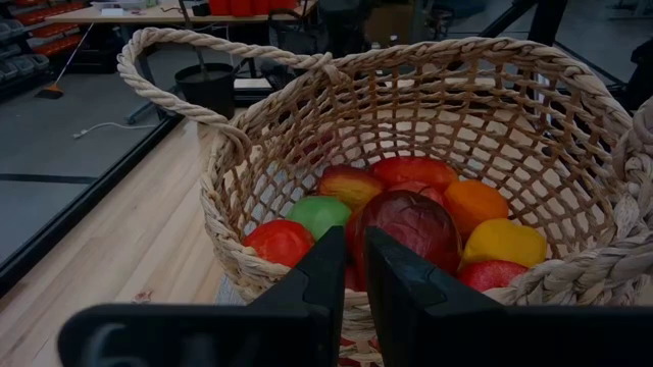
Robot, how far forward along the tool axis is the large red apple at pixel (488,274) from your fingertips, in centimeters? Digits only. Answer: 10.0
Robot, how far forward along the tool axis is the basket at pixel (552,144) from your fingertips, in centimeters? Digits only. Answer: 17.8
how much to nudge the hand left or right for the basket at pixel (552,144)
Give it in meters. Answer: right by 0.179
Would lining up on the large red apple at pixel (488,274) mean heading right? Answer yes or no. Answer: yes
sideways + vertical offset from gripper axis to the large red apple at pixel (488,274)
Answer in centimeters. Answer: right by 10.1 and down by 8.1
